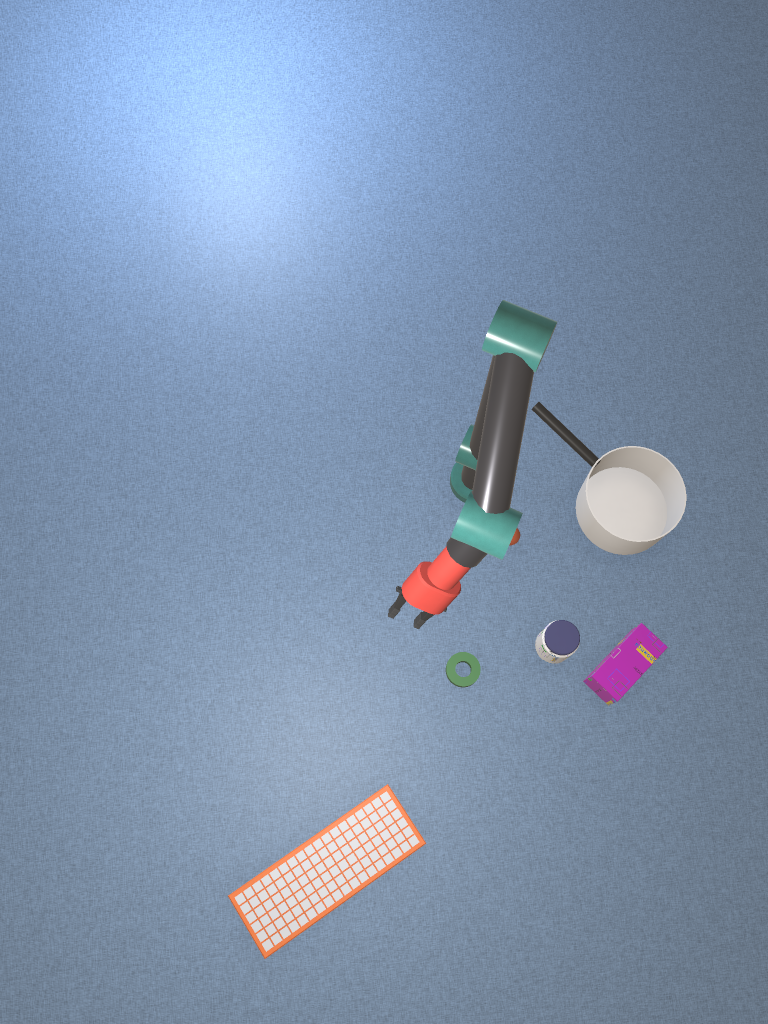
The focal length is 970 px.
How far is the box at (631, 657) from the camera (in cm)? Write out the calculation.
Physical size ~ 16.1 cm
Edge pixels: (597, 694), (653, 634)
Apparent size = sqrt((653 - 597)**2 + (694 - 634)**2) = 82 px
Depth = focal length * physical size / apparent size = 970 * 16.1 / 82 = 190.5 cm
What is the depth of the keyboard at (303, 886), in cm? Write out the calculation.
Physical size ~ 35.8 cm
Edge pixels: (246, 927), (407, 814)
Apparent size = sqrt((407 - 246)**2 + (927 - 814)**2) = 197 px
Depth = focal length * physical size / apparent size = 970 * 35.8 / 197 = 176.3 cm
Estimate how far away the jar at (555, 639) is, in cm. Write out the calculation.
Physical size ~ 6.9 cm
Edge pixels: (544, 628), (570, 654)
Apparent size = sqrt((570 - 544)**2 + (654 - 628)**2) = 37 px
Depth = focal length * physical size / apparent size = 970 * 6.9 / 37 = 180.9 cm
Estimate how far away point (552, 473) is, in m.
2.06
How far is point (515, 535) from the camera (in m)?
1.98
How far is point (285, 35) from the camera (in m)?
2.38
